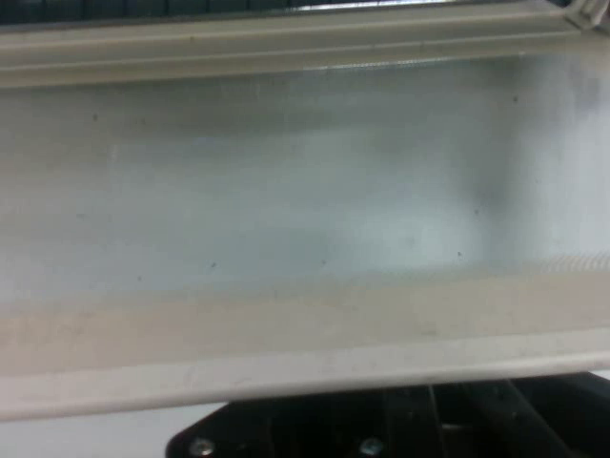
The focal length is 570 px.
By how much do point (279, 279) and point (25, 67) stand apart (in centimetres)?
18.9

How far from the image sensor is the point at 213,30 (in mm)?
321

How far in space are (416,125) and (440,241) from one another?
75 millimetres

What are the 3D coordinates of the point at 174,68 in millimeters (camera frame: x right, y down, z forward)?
(-77, -95, 342)

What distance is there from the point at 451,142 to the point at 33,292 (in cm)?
24.8

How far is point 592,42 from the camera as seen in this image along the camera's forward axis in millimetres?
348

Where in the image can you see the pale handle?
(305, 366)

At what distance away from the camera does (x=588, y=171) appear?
1.105 ft

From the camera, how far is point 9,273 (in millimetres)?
313

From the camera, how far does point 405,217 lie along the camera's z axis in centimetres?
32.6

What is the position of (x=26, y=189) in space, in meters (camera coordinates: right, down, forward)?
(-0.159, -0.022, 0.332)

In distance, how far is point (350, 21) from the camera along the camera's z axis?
321 mm

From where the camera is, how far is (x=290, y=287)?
310mm

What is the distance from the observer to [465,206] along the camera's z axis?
12.93 inches

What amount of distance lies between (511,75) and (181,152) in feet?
0.68
